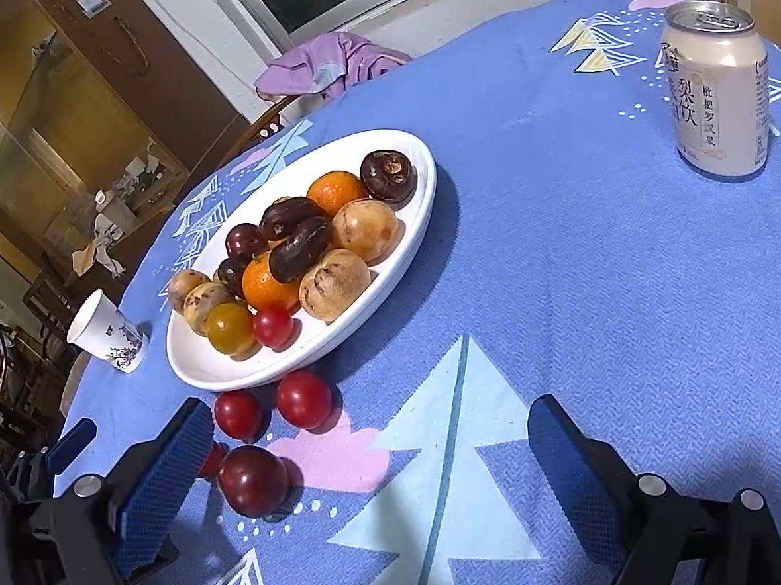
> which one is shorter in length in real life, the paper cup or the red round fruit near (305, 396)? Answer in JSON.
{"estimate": "red round fruit"}
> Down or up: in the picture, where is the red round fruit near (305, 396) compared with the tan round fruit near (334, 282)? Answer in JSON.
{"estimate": "down"}
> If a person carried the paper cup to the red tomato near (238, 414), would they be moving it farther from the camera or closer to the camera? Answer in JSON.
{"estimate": "closer"}
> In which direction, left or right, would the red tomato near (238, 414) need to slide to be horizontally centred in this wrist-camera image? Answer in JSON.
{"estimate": "right"}
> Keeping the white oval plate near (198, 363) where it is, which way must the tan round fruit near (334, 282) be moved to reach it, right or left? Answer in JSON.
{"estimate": "left"}
